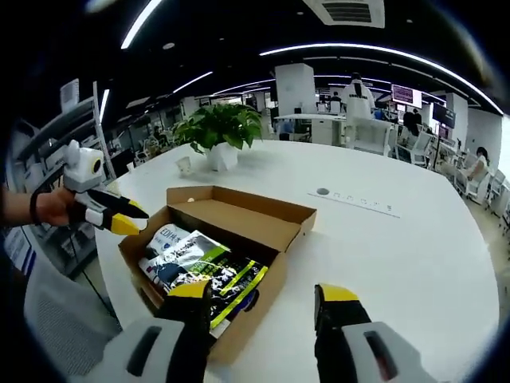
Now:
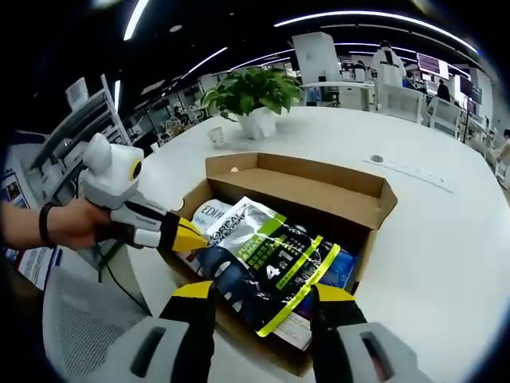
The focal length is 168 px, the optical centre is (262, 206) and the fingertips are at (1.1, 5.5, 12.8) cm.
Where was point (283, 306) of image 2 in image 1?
[219, 313]
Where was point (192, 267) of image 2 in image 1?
[149, 277]
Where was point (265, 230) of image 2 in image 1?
[211, 254]
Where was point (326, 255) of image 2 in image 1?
[256, 274]
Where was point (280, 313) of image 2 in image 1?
[215, 319]
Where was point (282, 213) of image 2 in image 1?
[222, 242]
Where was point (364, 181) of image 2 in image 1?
[296, 212]
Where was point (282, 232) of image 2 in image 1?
[224, 256]
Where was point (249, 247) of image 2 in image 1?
[199, 265]
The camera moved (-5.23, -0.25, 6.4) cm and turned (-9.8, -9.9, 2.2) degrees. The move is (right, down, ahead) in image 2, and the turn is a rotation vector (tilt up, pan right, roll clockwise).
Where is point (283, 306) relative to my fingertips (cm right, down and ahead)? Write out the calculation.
Same point in image 1: (219, 313)
Lens distortion: too large to triangulate
Depth ≈ 13.7 cm
Right of the camera ≈ 2.0 cm
Down from the camera ≈ 9.4 cm
Offset = (right, down, depth) - fingertips = (2.0, 9.4, 13.7) - (1.1, 5.5, 12.8) = (0.9, 3.9, 0.9) cm
Between the fingers? no
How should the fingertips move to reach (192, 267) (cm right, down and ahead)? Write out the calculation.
Same point in image 1: (149, 277)
Lens distortion: too large to triangulate
Depth ≈ 23.8 cm
Right of the camera ≈ -11.1 cm
Down from the camera ≈ 9.8 cm
Offset = (right, down, depth) - fingertips = (-11.1, 9.8, 23.8) - (1.1, 5.5, 12.8) = (-12.2, 4.3, 11.0) cm
Between the fingers? no
